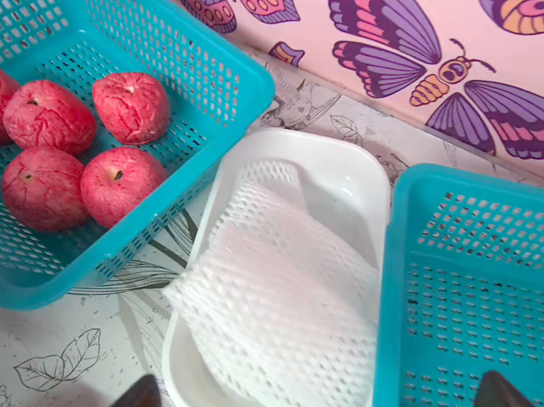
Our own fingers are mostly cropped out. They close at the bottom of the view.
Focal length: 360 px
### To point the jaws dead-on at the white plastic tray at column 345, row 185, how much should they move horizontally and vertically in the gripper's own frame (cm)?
2.7 centimetres right, 7.9 centimetres down

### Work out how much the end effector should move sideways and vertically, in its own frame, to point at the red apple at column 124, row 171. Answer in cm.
17.0 centimetres left, 3.4 centimetres down

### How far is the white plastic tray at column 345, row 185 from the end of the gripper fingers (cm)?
30.5 centimetres

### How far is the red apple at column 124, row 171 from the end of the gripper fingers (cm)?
28.0 centimetres

